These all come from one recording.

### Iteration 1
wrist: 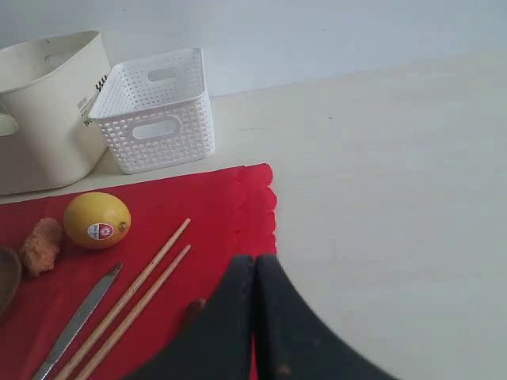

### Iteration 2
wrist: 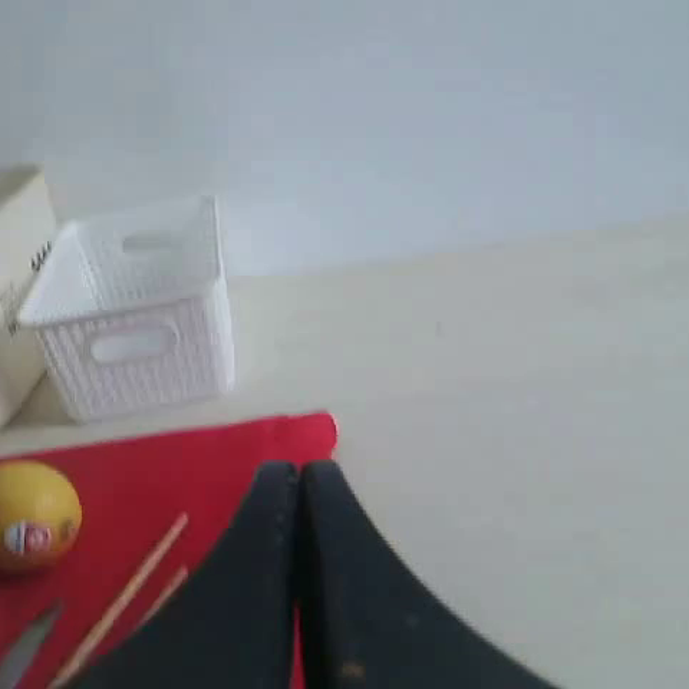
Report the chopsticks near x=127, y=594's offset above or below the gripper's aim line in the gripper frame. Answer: Down by 0.194 m.
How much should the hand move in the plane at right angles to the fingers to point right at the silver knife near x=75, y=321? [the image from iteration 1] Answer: Left by 0.149 m, down by 0.159 m.
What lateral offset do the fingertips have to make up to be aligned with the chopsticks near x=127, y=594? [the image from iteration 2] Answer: Left by 0.087 m.
